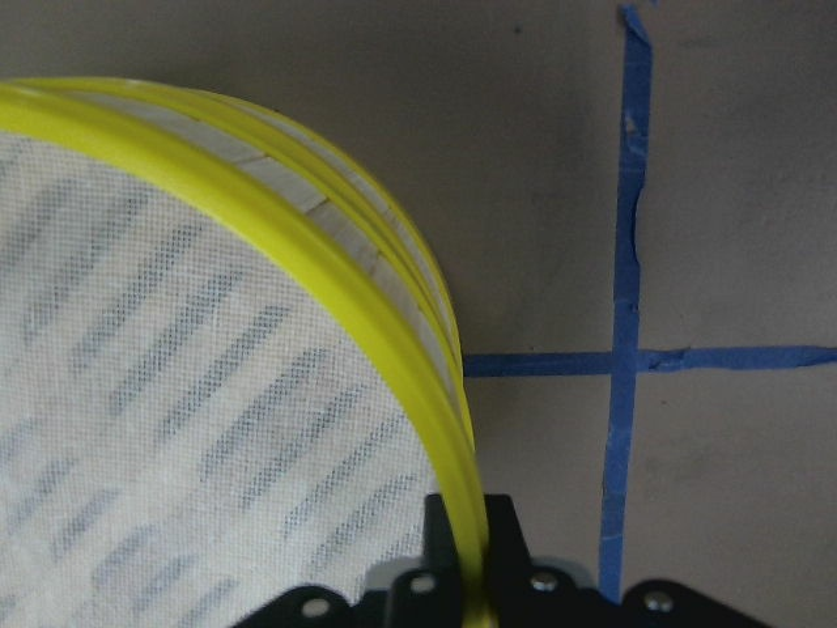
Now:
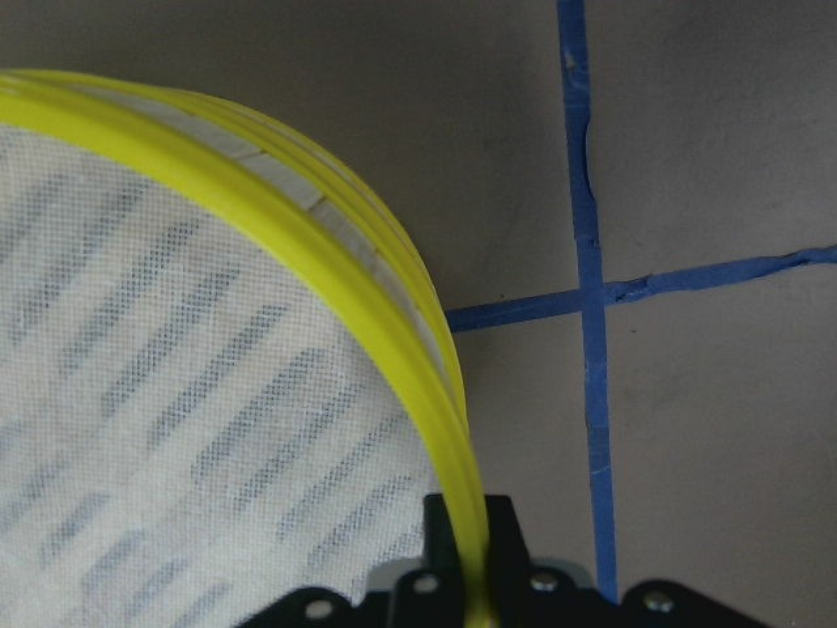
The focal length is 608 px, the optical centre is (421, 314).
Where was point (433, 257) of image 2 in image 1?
[468, 300]
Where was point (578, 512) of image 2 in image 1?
hidden
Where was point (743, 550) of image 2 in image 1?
out of view
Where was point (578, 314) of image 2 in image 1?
[608, 377]
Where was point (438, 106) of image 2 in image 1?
[491, 155]
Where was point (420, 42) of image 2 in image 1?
[481, 91]
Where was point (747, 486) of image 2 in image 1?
[766, 579]
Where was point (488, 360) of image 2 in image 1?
[510, 409]
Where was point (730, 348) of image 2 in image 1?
[765, 435]
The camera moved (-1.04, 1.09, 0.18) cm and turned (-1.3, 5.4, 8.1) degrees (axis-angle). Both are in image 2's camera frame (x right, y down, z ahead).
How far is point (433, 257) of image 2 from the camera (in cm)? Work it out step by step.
In image 1: (468, 300)
Lens distortion: small
Corrected for the turn = (468, 300) rotated by (1.3, -5.4, -8.1) degrees = (407, 284)
Shift in y = 284 - 257 = 27 px
Pixels from centre = 284 - 314 = -30 px
Depth = (focal length * move down - pixels from centre * move ahead) / shift = (608 * 1.09 - (-30) * 0.18) / 27 = (662.72 - (-5.4)) / 27 = 668.12 / 27 = 24.7 cm
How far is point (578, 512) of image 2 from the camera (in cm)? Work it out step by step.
In image 1: hidden, so can't triangulate
Estimated depth ~ 28.6 cm
